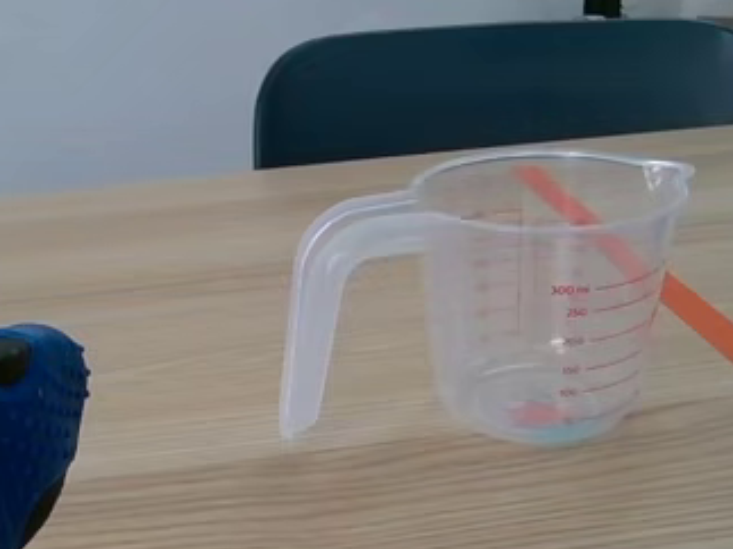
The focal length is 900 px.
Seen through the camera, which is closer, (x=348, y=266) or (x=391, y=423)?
(x=348, y=266)

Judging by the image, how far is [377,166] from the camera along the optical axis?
0.683 meters

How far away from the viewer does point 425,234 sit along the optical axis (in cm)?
29.3

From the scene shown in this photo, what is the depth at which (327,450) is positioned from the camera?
32.5 cm

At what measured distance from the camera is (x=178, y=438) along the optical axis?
0.337 meters

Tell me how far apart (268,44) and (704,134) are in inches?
26.39

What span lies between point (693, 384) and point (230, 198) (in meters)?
0.368

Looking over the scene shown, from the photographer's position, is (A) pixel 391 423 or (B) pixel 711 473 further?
(A) pixel 391 423

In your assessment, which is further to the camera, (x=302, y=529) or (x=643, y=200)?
(x=643, y=200)

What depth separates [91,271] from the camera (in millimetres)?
510

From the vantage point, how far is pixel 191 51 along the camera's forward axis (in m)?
1.178

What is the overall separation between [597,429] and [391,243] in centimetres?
10.3

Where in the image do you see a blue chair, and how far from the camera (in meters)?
(509, 85), 0.789 meters

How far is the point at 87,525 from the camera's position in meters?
0.288

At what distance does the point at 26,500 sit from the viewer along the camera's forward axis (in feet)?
0.317

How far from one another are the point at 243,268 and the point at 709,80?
0.477 m

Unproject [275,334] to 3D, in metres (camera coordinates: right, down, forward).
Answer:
(-0.043, 0.029, 0.419)

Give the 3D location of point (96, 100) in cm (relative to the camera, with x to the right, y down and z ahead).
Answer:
(-33.6, -21.4, 113.8)
